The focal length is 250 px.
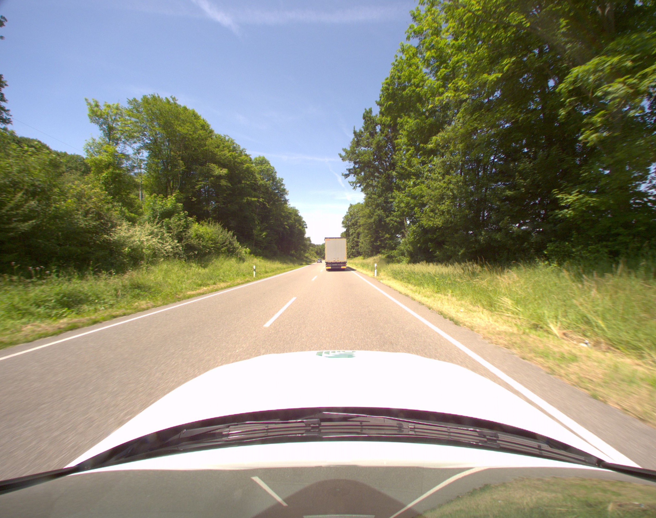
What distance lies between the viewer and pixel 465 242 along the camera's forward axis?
522 inches

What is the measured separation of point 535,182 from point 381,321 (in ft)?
31.8

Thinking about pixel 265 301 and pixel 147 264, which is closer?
pixel 265 301

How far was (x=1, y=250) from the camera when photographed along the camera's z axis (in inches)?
419

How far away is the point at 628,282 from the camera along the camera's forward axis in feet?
20.3

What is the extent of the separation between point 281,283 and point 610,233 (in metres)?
14.8

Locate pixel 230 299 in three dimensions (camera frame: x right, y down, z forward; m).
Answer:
(-3.95, 1.62, 9.51)

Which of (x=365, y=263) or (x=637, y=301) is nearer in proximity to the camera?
(x=637, y=301)

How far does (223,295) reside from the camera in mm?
10748

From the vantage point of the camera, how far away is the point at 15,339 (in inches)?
184

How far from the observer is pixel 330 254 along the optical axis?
27.8 metres

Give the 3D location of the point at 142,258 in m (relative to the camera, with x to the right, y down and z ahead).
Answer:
(-12.50, 0.09, 16.15)

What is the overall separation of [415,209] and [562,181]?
313 inches

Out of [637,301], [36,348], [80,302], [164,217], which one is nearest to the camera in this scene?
[36,348]

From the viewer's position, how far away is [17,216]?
10064 millimetres

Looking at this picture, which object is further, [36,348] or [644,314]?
[644,314]

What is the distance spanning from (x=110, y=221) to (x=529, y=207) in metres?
22.2

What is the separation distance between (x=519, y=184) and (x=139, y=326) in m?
13.5

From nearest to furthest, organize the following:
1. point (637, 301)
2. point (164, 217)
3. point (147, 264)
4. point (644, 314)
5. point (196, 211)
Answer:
point (644, 314) → point (637, 301) → point (147, 264) → point (164, 217) → point (196, 211)

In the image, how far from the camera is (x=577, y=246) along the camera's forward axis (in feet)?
28.5

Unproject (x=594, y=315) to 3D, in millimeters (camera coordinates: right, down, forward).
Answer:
(5818, 1261, 5463)

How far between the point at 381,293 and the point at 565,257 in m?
7.11

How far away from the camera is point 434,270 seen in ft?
38.9
